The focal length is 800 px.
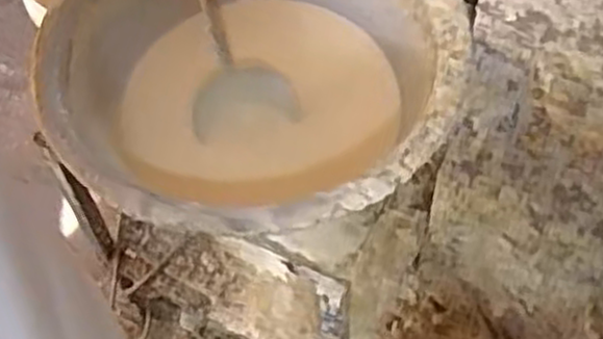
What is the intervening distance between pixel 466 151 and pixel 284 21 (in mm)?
254

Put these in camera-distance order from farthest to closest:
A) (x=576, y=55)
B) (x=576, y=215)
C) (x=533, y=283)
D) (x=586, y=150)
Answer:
(x=533, y=283) > (x=576, y=215) > (x=586, y=150) > (x=576, y=55)

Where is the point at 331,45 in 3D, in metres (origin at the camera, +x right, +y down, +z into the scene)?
(0.034, -0.141, 0.897)

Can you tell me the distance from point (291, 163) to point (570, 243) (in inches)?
13.20

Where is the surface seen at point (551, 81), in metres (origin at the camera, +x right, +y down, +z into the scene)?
(0.230, -0.081, 0.740)

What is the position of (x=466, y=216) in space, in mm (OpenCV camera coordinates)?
(204, 58, 1007)

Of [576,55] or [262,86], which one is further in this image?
[262,86]

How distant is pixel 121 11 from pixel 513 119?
43.3 cm

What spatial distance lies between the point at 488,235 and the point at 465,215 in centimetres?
4.0

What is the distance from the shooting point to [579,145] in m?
0.785

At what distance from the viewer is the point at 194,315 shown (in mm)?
1325

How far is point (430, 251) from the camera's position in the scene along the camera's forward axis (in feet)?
3.775

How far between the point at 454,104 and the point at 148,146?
32.8 cm

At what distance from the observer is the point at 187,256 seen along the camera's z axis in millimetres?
1129

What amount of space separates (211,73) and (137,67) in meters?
0.080

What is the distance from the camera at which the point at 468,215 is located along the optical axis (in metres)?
1.004

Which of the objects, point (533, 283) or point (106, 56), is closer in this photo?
point (106, 56)

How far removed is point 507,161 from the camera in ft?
2.882

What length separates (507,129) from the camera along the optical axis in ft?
2.738

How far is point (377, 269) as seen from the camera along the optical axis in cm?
81.7

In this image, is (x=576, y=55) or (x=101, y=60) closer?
(x=576, y=55)

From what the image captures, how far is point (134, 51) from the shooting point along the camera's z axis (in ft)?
2.811

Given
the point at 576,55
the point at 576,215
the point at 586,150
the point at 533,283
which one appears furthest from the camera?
the point at 533,283
